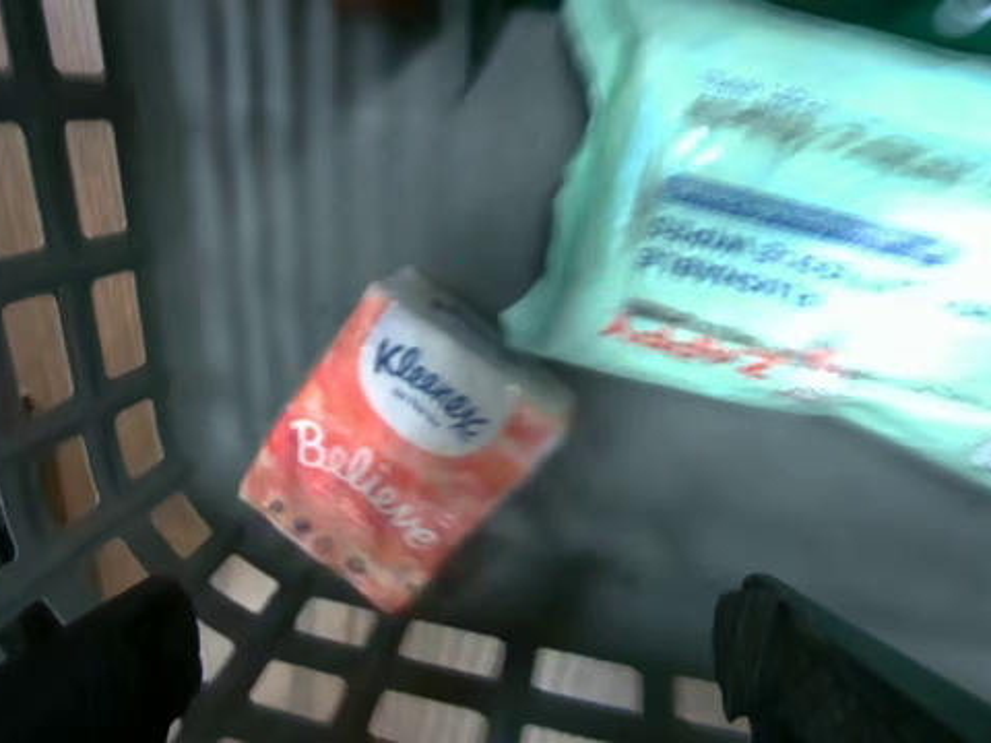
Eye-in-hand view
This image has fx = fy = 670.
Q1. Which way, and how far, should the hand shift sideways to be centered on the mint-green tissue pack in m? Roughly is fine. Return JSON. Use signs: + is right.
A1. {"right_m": 0.07}

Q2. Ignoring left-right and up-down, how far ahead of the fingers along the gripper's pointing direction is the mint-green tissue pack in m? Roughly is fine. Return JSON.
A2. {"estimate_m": 0.06}

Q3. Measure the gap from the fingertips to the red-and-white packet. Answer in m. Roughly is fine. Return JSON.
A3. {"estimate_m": 0.07}

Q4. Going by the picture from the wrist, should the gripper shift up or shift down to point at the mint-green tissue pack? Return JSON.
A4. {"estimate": "up"}

